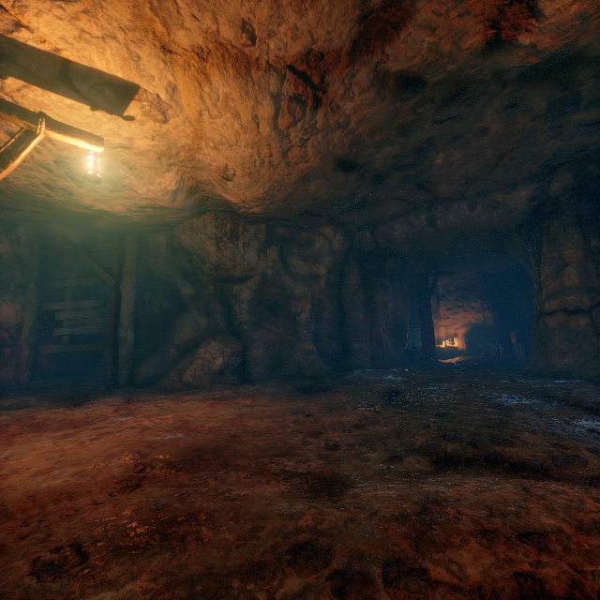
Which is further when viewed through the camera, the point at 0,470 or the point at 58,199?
the point at 58,199

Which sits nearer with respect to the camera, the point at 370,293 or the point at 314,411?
the point at 314,411

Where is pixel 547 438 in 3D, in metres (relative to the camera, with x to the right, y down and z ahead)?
(2.43, 1.35, 2.94)

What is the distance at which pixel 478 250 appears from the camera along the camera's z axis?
11.8 meters

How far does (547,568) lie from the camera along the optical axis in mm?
1259

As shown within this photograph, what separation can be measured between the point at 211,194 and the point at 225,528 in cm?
715

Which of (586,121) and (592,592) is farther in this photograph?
(586,121)

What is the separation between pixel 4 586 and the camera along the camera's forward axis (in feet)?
4.49

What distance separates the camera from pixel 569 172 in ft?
23.7

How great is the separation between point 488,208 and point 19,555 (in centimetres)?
1069

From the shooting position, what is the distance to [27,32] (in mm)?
3600

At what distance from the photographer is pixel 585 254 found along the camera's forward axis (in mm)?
7211

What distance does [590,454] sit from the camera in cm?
264

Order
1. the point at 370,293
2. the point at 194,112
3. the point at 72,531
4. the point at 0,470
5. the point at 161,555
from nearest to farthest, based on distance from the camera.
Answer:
the point at 161,555 < the point at 72,531 < the point at 0,470 < the point at 194,112 < the point at 370,293

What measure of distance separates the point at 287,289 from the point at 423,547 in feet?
29.6

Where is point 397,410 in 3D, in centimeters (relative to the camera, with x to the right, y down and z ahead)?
(133, 150, 410)

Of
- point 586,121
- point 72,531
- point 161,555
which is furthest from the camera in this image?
point 586,121

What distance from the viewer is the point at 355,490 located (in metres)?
2.10

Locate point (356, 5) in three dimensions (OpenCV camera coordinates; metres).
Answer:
(0.67, -3.47, 3.53)

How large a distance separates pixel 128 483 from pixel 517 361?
1508 centimetres

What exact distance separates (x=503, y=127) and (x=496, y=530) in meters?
7.07

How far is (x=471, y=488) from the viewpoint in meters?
1.99

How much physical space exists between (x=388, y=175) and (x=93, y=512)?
800 centimetres
